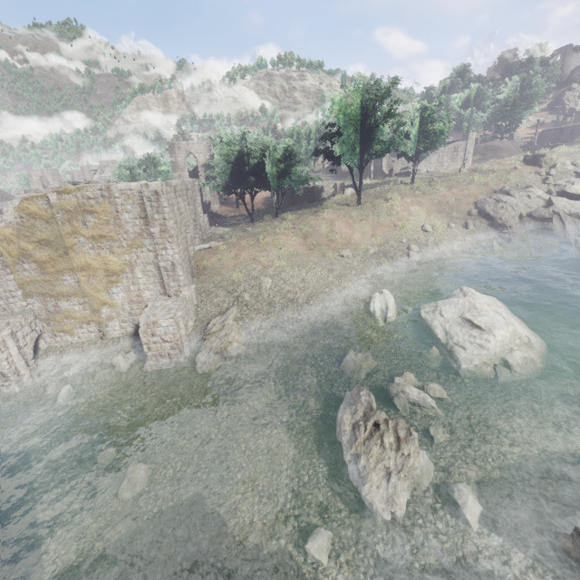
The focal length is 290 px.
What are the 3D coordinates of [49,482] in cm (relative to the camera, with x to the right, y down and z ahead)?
(-998, 798, 1202)

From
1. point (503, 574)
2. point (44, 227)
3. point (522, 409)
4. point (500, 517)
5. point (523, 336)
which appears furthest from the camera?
point (44, 227)

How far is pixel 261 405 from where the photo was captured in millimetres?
14055

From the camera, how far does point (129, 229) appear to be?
1769 centimetres

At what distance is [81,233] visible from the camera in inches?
668

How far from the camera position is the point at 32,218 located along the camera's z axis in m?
16.4

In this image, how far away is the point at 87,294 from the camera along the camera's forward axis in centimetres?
1822

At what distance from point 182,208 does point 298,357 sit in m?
15.0

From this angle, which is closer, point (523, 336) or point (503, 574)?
point (503, 574)

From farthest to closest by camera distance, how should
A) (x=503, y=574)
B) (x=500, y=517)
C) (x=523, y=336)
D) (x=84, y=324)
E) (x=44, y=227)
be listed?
(x=84, y=324), (x=44, y=227), (x=523, y=336), (x=500, y=517), (x=503, y=574)

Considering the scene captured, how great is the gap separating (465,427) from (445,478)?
8.85 feet

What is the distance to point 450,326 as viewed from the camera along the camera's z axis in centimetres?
1681

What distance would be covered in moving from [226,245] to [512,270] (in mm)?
25359

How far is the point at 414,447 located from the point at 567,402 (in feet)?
28.3

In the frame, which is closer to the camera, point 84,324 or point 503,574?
point 503,574

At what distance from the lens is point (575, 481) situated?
9578 mm

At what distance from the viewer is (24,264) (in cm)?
1727

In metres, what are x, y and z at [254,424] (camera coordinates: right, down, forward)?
(-1.62, 6.11, 13.16)

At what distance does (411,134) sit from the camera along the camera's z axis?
3512 centimetres

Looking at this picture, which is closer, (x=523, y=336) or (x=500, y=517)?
(x=500, y=517)

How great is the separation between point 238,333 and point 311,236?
14.9 metres

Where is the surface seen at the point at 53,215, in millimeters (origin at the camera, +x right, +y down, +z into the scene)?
(-13356, -4230, 16406)

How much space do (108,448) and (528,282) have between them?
99.3 feet
